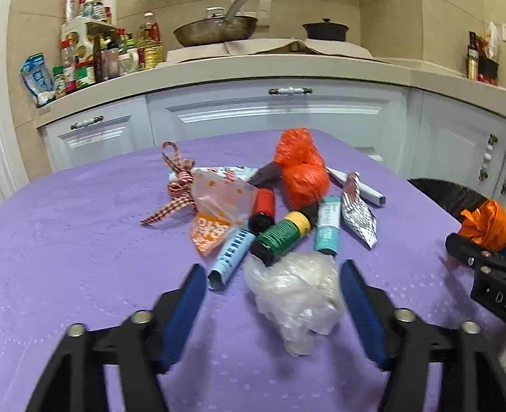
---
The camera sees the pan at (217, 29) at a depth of 64.3 centimeters.
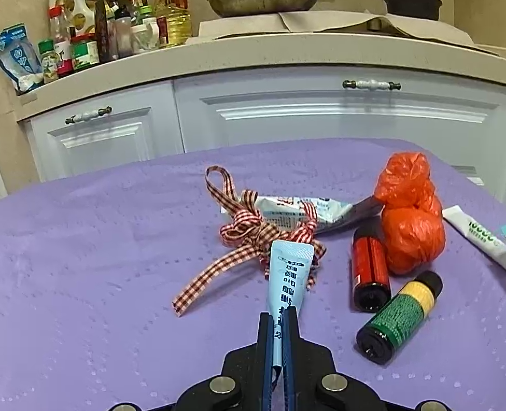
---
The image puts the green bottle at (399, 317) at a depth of 14.6 centimeters.
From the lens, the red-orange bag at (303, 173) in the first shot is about 22.3 centimeters away.
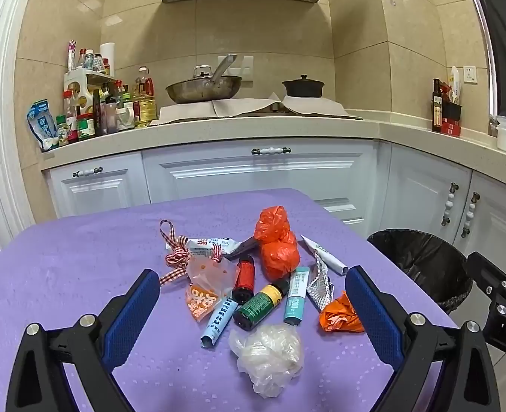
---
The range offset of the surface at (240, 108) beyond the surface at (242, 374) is 53.5 centimeters.
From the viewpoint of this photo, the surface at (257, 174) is 70.8 centimeters away.
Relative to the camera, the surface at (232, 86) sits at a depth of 79.9 centimeters.
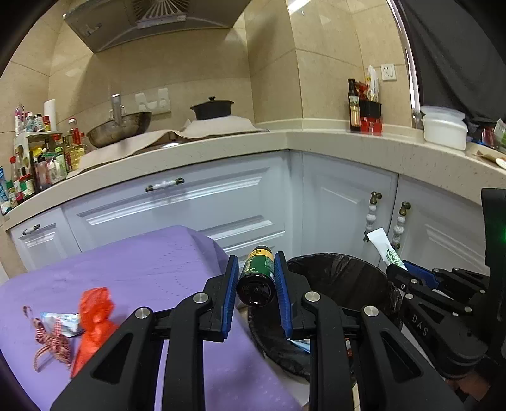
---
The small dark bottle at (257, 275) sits 10.2 centimeters from the camera.
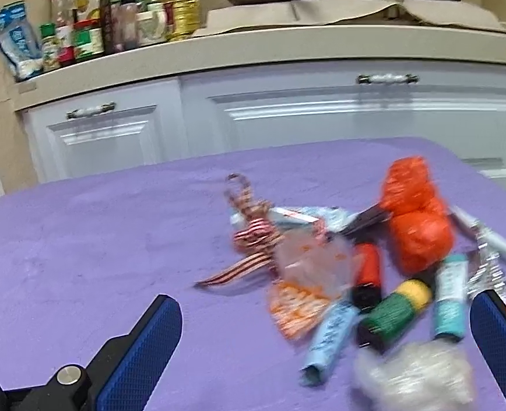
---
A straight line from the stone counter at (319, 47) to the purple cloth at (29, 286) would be 56.9 centimeters long.
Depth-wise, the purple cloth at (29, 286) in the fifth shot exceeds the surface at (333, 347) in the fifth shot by 10.5 centimeters.
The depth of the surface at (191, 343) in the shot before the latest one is 5.0 centimeters.
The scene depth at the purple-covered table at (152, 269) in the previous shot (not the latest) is 28.2 centimeters.
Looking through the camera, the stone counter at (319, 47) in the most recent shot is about 58.4 centimeters away.
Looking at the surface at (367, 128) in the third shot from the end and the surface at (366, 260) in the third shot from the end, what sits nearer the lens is the surface at (366, 260) in the third shot from the end.
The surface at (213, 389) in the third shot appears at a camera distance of 14.0 centimeters.
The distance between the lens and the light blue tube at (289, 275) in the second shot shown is 14.8 centimeters.
